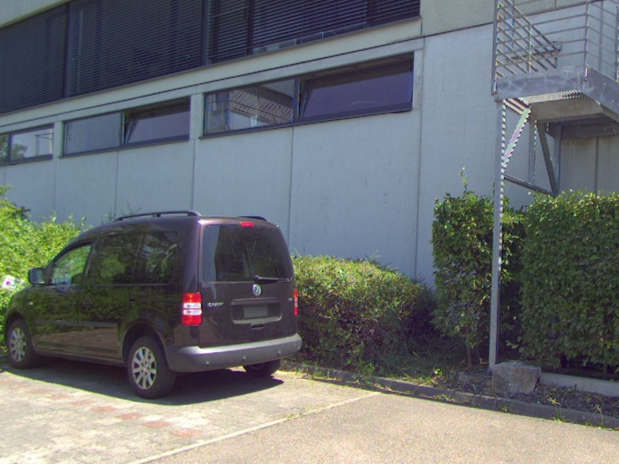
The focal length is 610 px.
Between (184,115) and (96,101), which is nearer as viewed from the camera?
(184,115)

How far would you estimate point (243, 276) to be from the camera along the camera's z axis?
6430 millimetres

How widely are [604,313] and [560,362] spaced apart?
95 centimetres

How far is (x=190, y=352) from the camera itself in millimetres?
5896

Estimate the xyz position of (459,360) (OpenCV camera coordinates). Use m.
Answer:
(1.82, 1.50, 7.11)

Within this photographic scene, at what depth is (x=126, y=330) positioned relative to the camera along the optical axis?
262 inches

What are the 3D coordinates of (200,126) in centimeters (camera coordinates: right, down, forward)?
(-232, -217, 1366)

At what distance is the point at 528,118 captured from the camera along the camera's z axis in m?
7.53

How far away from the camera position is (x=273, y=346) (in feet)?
21.8

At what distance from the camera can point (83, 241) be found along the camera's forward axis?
7440mm

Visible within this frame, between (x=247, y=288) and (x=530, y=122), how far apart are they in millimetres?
4045

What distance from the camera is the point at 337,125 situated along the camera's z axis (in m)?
11.0

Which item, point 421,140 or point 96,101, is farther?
point 96,101

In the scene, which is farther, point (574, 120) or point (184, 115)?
point (184, 115)

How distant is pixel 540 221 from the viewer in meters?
6.19

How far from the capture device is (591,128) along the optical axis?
26.2ft

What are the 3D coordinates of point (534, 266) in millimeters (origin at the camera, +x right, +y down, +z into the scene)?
(2392, 348, 6180)

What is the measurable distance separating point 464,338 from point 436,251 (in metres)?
1.03

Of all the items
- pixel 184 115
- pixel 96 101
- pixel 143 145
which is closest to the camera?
pixel 184 115

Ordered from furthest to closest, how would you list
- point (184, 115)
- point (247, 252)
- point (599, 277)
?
point (184, 115)
point (247, 252)
point (599, 277)

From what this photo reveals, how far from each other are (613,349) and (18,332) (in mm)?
7075

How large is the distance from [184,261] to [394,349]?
292cm

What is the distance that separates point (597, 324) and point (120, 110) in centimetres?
1445
